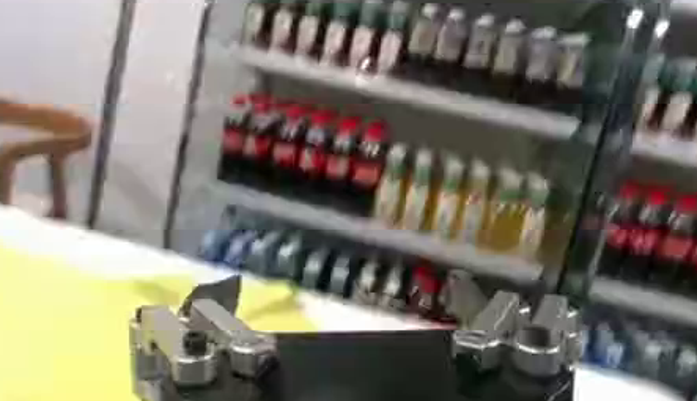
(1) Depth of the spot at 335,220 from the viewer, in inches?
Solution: 51.3 in from the camera.
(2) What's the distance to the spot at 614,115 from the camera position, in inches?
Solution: Somewhere near 43.9 in.
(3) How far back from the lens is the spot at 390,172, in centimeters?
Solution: 130.9 cm or so.
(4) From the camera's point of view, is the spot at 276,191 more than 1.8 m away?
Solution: No.
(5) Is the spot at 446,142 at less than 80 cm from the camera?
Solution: No.
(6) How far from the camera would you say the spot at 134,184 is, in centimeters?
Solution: 201.7 cm.
